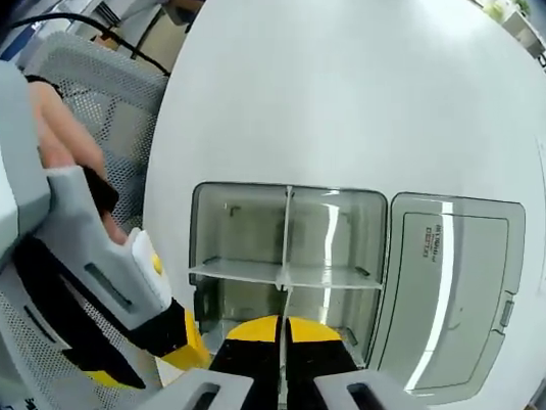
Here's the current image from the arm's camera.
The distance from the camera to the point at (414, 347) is 0.103 meters.
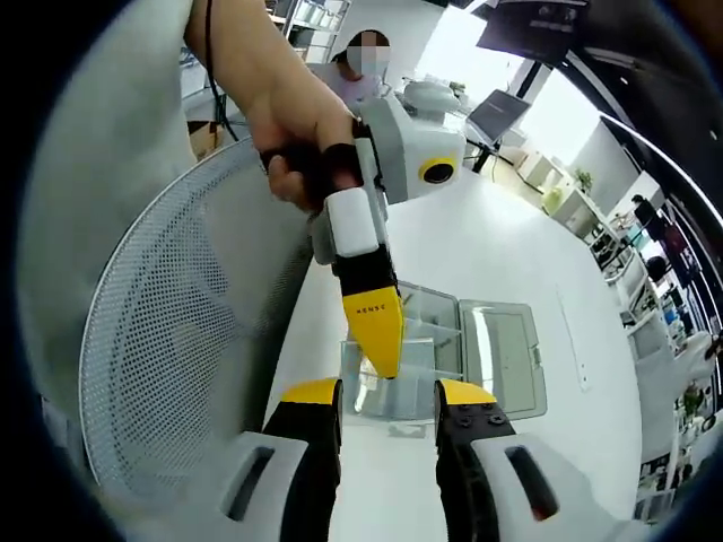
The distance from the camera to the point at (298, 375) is 0.230 meters.
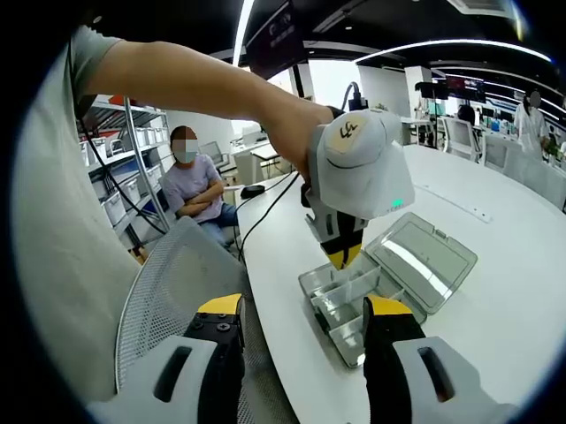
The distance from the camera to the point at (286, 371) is 0.180 meters.
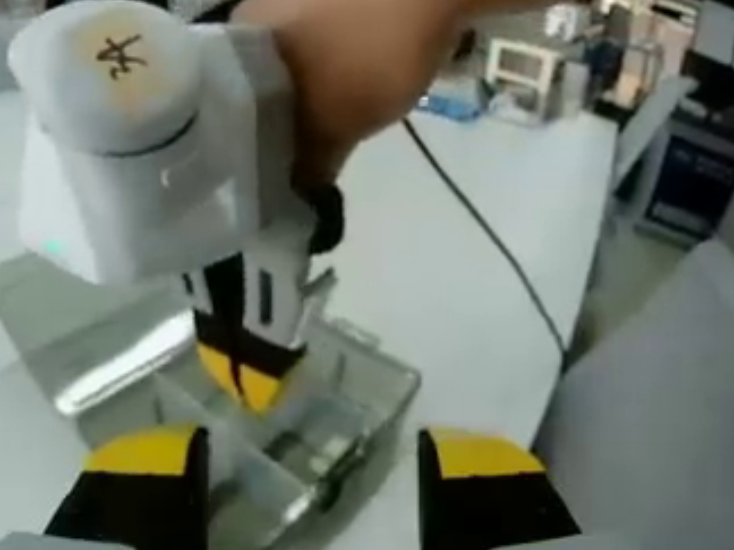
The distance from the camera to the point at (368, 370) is 0.298 meters.
